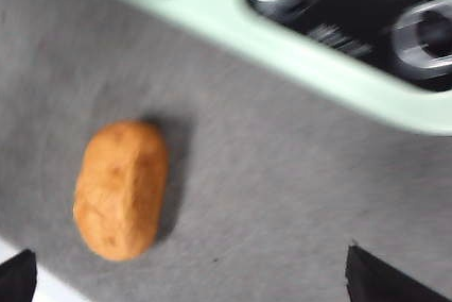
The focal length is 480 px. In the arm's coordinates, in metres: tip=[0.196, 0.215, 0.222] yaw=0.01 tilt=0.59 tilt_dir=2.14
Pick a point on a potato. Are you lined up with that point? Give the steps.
Potato: pixel (122, 177)
Where the gripper would land: (292, 233)
Error right in the picture ≈ -0.096 m
Error up in the picture ≈ 0.033 m
Picture right, in the arm's axes = (cos(yaw), sin(yaw)) = (cos(0.01), sin(0.01)) = (1.000, 0.010)
Picture up, in the arm's axes = (-sin(yaw), cos(yaw)) = (-0.010, 1.000)
Move = error right · picture right + error up · picture up = -0.096 · (1.000, 0.010) + 0.033 · (-0.010, 1.000) = (-0.096, 0.032) m
Target = tip + move = (0.196, 0.215) + (-0.096, 0.032) = (0.100, 0.247) m
Distance to move = √((-0.096)² + 0.032²) = 0.101 m
Lined up (within 0.02 m)? 0.101 ≥ 0.02, so no
